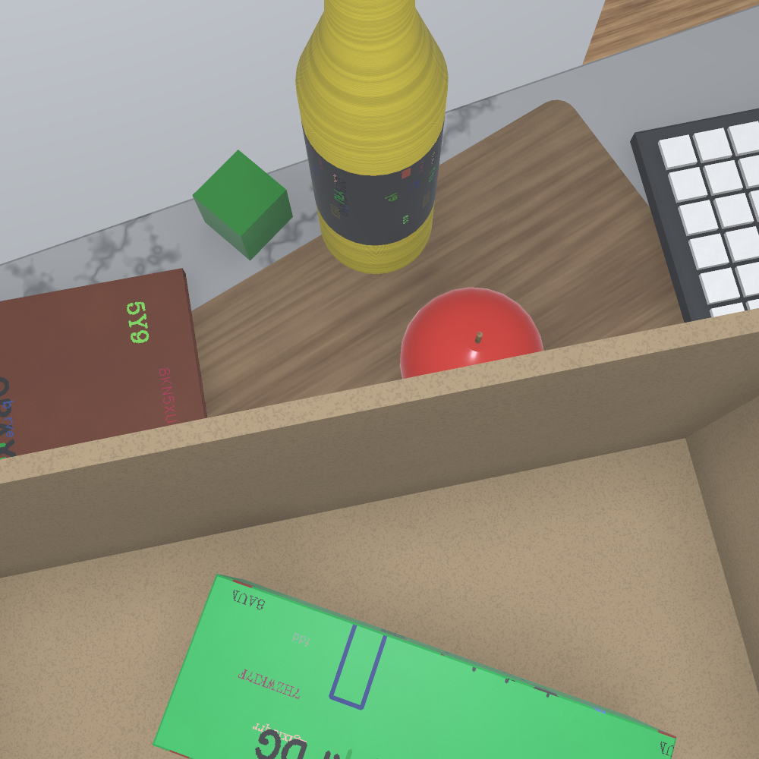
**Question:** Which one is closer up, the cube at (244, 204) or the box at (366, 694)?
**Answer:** the box

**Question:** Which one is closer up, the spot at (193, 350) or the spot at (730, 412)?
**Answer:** the spot at (730, 412)

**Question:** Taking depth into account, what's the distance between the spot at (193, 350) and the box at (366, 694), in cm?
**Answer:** about 19.6 cm

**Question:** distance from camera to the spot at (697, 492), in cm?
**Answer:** about 46.1 cm

